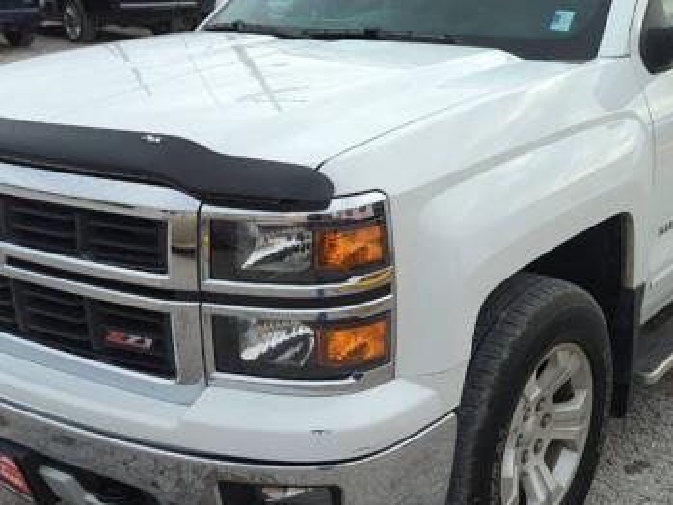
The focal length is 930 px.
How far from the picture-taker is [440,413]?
6.62 ft

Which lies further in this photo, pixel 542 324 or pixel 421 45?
pixel 421 45

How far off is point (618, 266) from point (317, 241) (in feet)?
4.34

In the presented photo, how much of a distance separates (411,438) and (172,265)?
24.2 inches

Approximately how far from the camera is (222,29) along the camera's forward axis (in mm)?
3652

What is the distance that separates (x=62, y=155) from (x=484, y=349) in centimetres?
104

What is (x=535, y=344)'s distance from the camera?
89.2 inches

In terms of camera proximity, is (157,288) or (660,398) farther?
(660,398)

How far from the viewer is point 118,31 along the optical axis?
57.4 ft

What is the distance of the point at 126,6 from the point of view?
14.6 metres

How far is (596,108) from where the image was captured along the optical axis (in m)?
2.54

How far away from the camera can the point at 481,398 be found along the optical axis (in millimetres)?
2140

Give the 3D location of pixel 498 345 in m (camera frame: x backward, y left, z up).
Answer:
(-2.18, -0.38, -0.22)

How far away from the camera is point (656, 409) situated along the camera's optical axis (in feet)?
11.9

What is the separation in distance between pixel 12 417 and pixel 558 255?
1542 mm

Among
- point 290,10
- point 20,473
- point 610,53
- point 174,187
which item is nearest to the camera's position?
point 174,187

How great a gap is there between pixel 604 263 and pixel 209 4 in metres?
4.27

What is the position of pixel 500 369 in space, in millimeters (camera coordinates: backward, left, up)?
(-2163, -383, -272)

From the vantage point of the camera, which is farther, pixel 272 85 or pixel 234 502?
pixel 272 85

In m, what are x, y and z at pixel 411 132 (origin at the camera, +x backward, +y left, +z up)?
(-2.01, -0.16, 0.26)

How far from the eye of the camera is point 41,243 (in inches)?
82.4

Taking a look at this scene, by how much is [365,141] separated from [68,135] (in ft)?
2.12

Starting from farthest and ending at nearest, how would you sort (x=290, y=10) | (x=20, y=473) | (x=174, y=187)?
(x=290, y=10), (x=20, y=473), (x=174, y=187)
